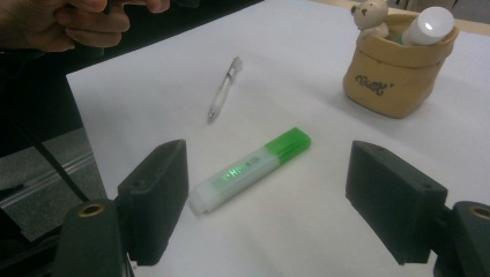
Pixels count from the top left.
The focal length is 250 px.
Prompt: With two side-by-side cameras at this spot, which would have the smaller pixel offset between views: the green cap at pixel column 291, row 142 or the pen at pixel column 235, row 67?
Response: the pen

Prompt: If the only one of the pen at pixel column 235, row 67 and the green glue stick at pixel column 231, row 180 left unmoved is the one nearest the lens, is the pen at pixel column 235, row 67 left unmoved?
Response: no

